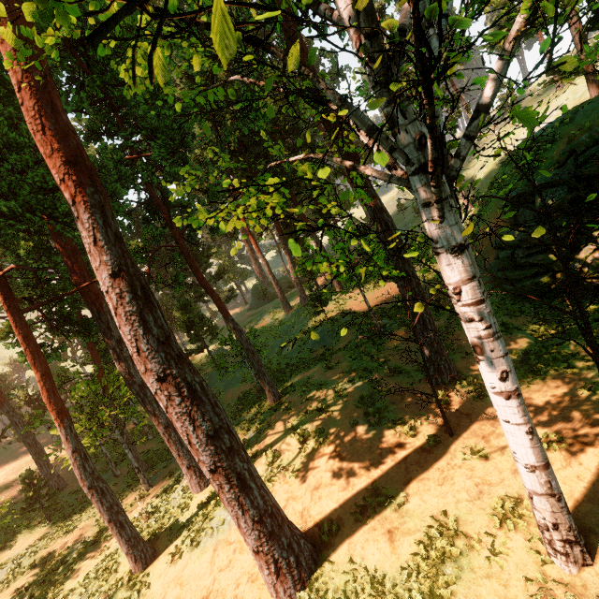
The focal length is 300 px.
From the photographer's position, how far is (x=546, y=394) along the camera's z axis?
33.3ft

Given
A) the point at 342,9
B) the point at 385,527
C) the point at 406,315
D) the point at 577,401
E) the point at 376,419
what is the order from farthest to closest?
the point at 406,315, the point at 376,419, the point at 577,401, the point at 385,527, the point at 342,9

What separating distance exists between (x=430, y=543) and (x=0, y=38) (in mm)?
14593

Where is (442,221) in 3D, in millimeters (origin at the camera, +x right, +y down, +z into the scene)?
(2398, -1313, 5031)

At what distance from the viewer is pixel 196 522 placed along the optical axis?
11516 mm

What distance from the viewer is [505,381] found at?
212 inches

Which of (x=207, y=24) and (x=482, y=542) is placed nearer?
(x=207, y=24)

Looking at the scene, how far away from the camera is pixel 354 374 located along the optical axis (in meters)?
16.5

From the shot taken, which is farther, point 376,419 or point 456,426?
point 376,419

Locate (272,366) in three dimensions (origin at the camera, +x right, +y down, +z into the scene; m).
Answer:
(-2.41, 6.05, 27.08)

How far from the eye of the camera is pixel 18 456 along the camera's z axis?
30969mm

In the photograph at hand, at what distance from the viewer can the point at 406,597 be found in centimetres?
635

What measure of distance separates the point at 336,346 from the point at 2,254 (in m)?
22.0

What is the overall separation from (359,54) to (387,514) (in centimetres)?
1060

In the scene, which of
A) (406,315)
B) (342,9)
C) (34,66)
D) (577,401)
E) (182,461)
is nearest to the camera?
(342,9)

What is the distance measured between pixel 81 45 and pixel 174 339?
11.1 meters

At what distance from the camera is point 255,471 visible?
7633mm

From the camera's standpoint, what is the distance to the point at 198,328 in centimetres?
3438

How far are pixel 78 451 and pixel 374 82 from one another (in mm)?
13779

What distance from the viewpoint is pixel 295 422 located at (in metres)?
14.2

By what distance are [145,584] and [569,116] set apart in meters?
28.7

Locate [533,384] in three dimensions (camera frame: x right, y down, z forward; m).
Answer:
(8.48, 3.08, 10.88)

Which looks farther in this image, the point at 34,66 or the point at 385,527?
the point at 385,527
